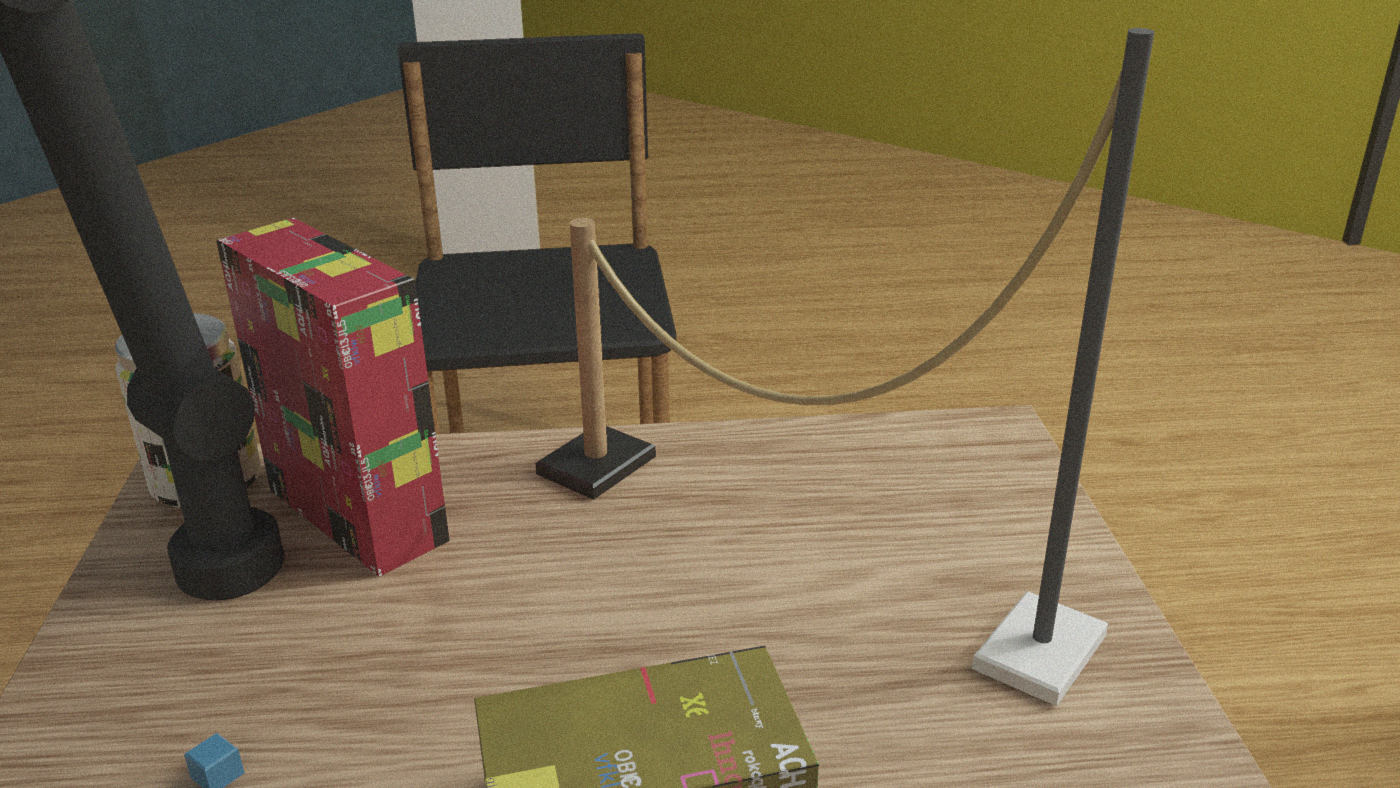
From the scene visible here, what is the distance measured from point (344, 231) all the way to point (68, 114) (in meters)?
3.020

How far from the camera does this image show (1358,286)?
3.230 metres

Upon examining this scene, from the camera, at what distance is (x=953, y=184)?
392.9 centimetres

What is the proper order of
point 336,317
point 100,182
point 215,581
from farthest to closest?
1. point 215,581
2. point 336,317
3. point 100,182

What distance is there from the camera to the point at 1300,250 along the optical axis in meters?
3.441

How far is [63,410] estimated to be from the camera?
8.957 ft

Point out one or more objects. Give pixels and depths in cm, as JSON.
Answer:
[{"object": "box", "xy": [338, 389], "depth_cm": 84.2}]

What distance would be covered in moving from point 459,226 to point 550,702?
8.393 feet

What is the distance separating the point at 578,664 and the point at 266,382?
32.8 cm

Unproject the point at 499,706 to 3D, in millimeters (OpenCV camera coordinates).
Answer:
(-113, 176, 698)

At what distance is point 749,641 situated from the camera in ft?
2.774

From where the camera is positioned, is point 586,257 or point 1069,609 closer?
point 1069,609

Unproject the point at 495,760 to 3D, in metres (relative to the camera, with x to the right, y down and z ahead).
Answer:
(-0.109, 0.196, 0.662)

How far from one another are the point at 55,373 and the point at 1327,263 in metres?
3.255

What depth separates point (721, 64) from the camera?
4600mm

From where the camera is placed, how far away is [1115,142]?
65.3cm

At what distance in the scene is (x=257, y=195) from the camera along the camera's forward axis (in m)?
3.904

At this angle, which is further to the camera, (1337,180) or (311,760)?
(1337,180)
